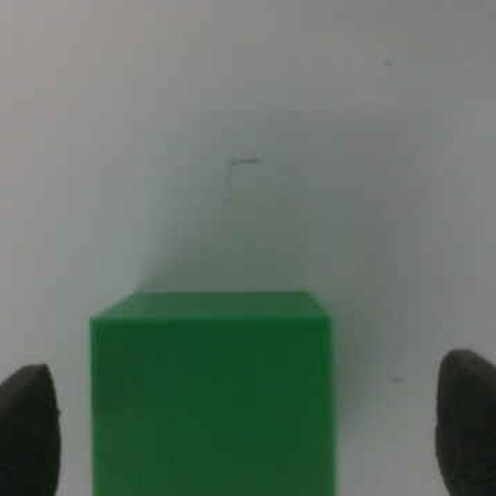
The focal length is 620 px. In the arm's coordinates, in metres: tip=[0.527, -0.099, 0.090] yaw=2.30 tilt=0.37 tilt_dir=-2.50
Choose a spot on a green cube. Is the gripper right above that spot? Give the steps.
Green cube: at (210, 389)
Spot straight below the gripper: (248, 389)
Gap right in the image ≈ -0.009 m
Gap up in the image ≈ 0.000 m
Image right, in the arm's axes = (cos(yaw), sin(yaw)) = (cos(2.30), sin(2.30)) = (-0.666, 0.746)
Image up, in the arm's axes = (-sin(yaw), cos(yaw)) = (-0.746, -0.666)
Move = gap right × image right + gap up × image up = -0.009 × (-0.666, 0.746) + 0.000 × (-0.746, -0.666) = (0.006, -0.007) m
Goal = tip + move = (0.527, -0.099) + (0.006, -0.007) = (0.533, -0.106) m
Length of the move = √(0.006² + (-0.007)²) = 0.009 m
Lined up (within 0.02 m)? 0.009 < 0.02, so yes
